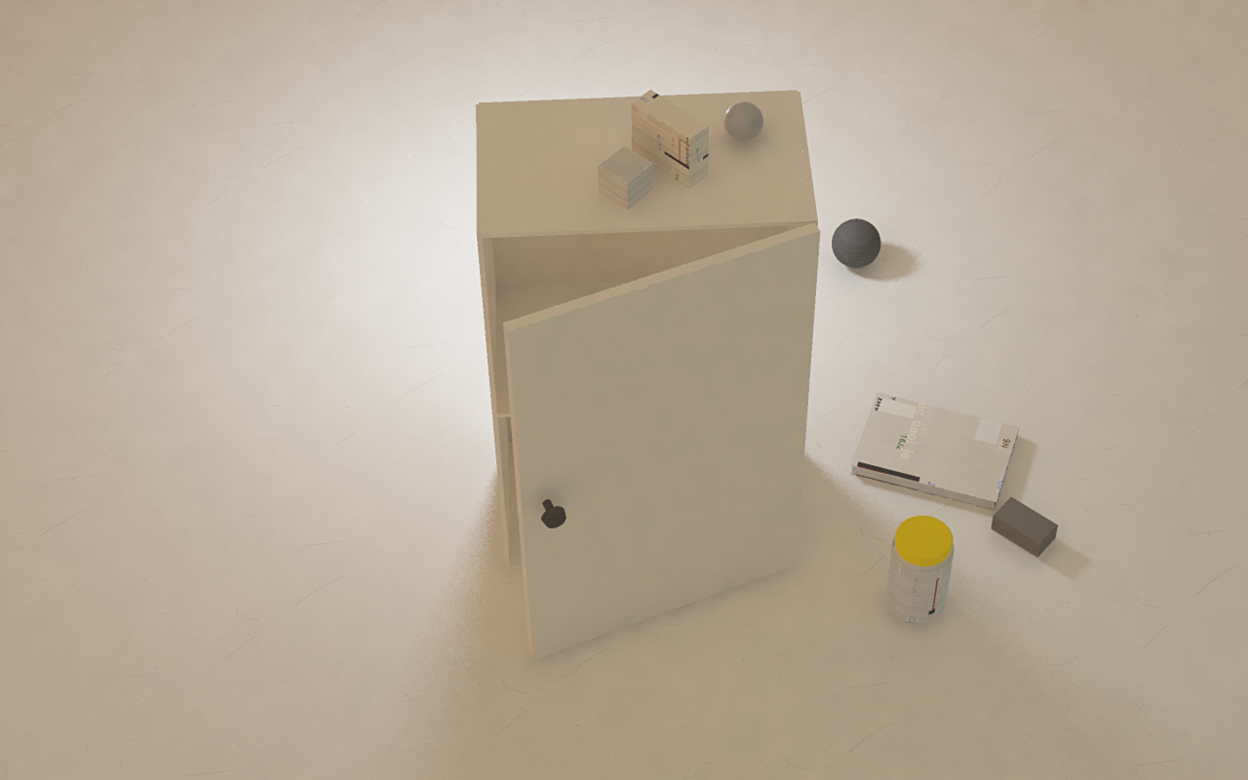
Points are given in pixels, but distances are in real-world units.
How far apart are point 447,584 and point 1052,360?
853mm

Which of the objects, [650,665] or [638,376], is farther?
[650,665]

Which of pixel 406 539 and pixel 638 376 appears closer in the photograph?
pixel 638 376

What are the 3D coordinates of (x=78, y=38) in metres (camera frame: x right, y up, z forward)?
(-0.817, 0.527, 3.516)

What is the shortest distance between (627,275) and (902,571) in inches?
18.63

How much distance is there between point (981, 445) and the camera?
2.96m

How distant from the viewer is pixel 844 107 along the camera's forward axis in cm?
339.4

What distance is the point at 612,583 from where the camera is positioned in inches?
107.34

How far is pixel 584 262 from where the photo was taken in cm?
274.5

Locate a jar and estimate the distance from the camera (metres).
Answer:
(919,569), 2.719 metres

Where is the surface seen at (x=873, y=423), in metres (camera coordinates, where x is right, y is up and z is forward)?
(0.317, -0.043, 2.984)

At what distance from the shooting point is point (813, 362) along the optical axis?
10.093 feet

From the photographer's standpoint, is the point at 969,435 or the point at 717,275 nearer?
the point at 717,275

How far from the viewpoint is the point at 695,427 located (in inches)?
101.37

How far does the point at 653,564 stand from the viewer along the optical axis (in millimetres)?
2732

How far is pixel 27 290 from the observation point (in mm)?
3180

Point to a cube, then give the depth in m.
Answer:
(625, 177), 2.415 m

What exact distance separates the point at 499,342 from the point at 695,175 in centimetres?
37.6

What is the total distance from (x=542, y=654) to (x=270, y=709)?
1.062ft
